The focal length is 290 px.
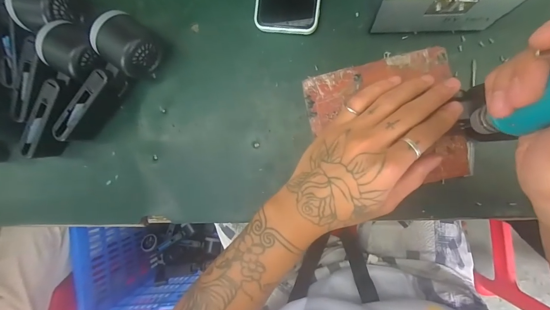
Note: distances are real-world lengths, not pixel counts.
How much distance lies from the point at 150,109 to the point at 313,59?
0.214 m

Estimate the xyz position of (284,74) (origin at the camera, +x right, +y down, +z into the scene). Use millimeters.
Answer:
(12, -96, 342)

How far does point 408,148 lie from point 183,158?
25.3cm

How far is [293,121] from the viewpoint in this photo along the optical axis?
34.0cm

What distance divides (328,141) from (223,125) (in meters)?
0.148

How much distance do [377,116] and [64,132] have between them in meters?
0.354

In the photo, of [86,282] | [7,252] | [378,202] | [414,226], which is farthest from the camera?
[86,282]

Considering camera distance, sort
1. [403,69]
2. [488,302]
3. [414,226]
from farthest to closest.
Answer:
1. [488,302]
2. [414,226]
3. [403,69]

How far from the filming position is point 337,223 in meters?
0.255

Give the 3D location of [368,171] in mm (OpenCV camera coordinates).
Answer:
(75, 13, 224)

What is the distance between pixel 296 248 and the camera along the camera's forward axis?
0.851ft

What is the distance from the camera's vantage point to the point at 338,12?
1.086ft

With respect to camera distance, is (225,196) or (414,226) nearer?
(225,196)

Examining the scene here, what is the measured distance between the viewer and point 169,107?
1.199 feet

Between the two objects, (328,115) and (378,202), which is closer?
(378,202)

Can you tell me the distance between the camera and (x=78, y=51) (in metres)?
0.338

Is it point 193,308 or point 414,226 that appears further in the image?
point 414,226

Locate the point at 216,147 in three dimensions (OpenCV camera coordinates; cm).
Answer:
(-7.0, -0.9, 35.1)

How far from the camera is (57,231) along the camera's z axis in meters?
0.746

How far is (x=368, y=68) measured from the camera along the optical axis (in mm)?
285

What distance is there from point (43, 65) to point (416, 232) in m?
0.578

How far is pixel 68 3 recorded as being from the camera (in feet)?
1.191

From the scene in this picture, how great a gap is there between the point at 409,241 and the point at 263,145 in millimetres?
320
